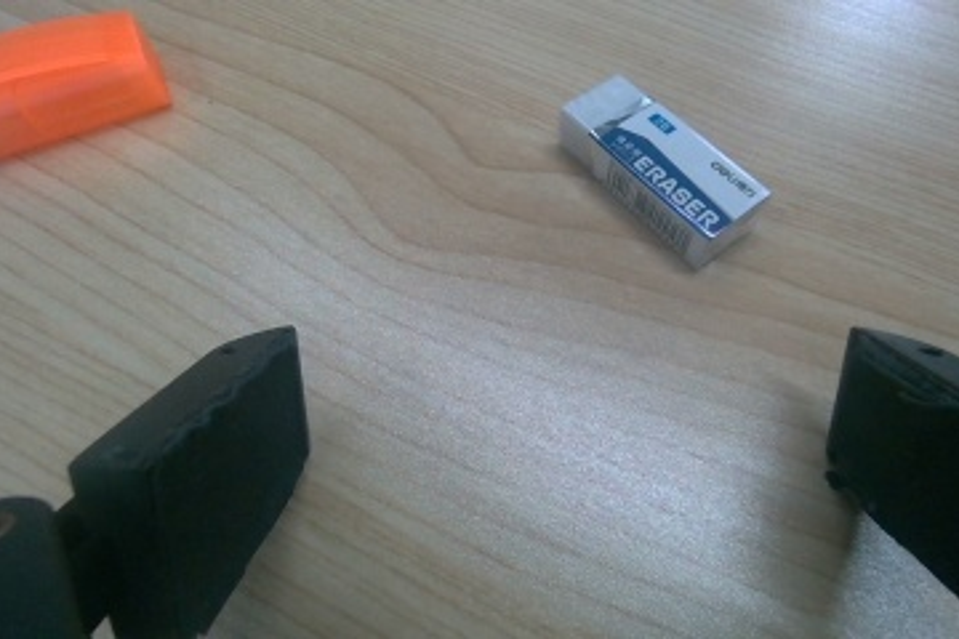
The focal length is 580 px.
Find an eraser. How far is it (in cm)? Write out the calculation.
Location: (675, 179)
Endpoints: (626, 203), (691, 129)
Size in the image = √((691 - 626)² + (203 - 129)²) = 98 px
Physical size ≈ 1.9 cm
Depth = focal length × physical size / size in the image = 580 × 1.9 / 98 = 11.2 cm
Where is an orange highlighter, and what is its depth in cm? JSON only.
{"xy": [59, 78], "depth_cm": 12.3}
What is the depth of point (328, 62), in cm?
14.4
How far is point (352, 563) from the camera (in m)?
0.091
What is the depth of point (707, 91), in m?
0.139
